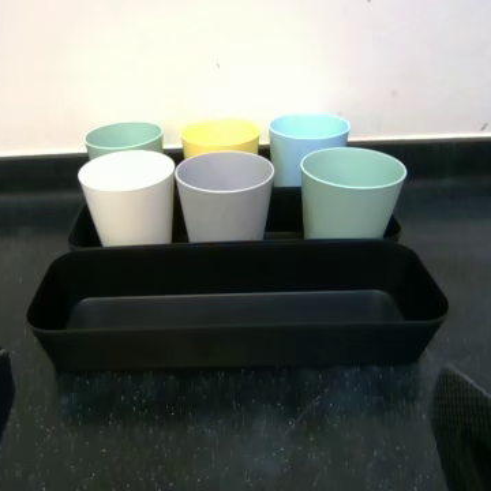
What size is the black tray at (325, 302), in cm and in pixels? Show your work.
Actual span ≈ 25.9 cm
Edge pixels: (30, 308), (446, 300)
Span in the image = sqrt((446 - 30)^2 + (308 - 300)^2) = 416 px
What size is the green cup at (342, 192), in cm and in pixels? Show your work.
Actual span ≈ 6.6 cm
Edge pixels: (303, 192), (398, 192)
Span in the image = 398 - 303 = 95 px
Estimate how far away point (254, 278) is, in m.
0.332
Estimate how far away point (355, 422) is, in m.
0.248
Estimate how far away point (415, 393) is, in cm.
26.1
